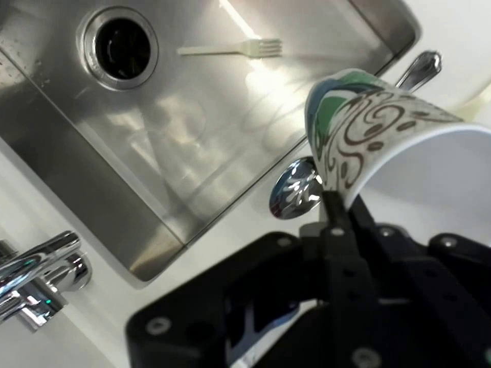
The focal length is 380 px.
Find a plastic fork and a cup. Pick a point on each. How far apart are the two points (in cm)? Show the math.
Plastic fork: pixel (257, 47), depth ~ 53.9 cm
Cup: pixel (434, 169), depth ~ 20.1 cm
Gap across the image ~ 21.8 cm
Depth gap = 53.9 - 20.1 = 33.8 cm
Distance = sqrt(gap across the image**2 + depth gap**2) = sqrt(21.8**2 + 33.8**2) = 40.2 cm
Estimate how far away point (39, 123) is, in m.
0.55
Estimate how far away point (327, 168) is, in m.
0.18
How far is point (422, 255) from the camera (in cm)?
11.2
